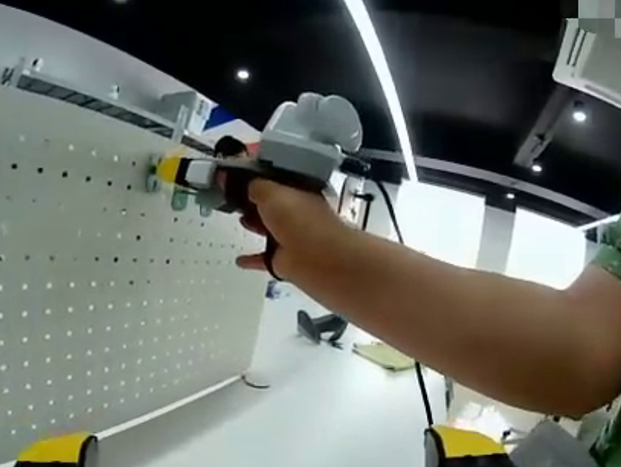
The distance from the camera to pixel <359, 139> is 25.5 cm.
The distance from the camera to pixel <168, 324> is 37.6 cm.
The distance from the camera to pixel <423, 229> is 570.2 cm.
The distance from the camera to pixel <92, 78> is 215.9 cm.
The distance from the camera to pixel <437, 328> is 18.6 cm.
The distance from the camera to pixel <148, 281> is 33.8 cm.
